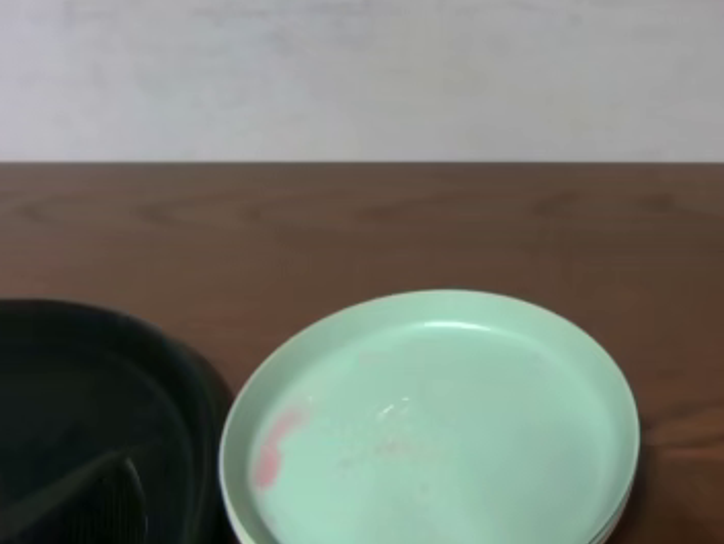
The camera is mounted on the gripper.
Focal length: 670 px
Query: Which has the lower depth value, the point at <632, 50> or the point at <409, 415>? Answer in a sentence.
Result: Of the two, the point at <632, 50> and the point at <409, 415>, the one nearest the camera is the point at <409, 415>.
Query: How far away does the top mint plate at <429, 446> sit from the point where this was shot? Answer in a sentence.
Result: In camera coordinates, the top mint plate at <429, 446> has a depth of 321 mm.
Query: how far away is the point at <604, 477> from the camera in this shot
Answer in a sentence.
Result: In camera coordinates, the point at <604, 477> has a depth of 284 mm.
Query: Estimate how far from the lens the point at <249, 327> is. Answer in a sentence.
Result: The distance from the camera to the point at <249, 327> is 434 mm.
